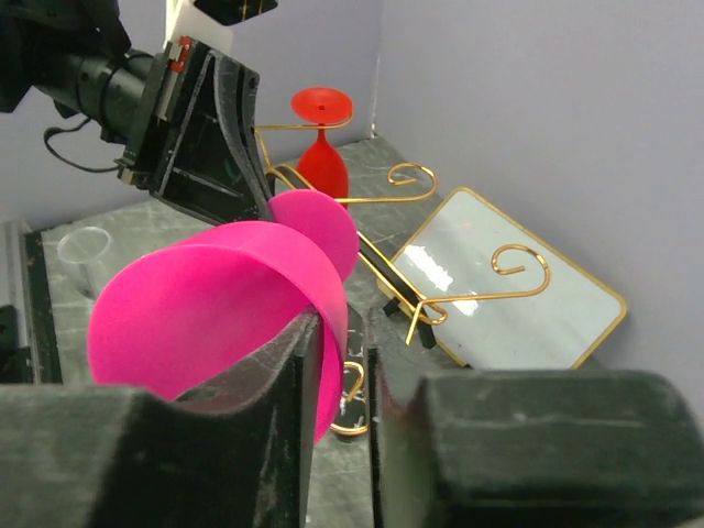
Taking depth into account, what's the distance between the spot at (394, 65) and the spot at (325, 409)? Give it in mm. Reply in plain English.
Just about 839 mm.
Under 200 mm from the camera, the spot at (85, 102)? Return a boolean.
False
Work out how far the spot at (563, 283) is from the camera's viewpoint. Give it in mm. Reply in plain English.
Somewhere near 595 mm.
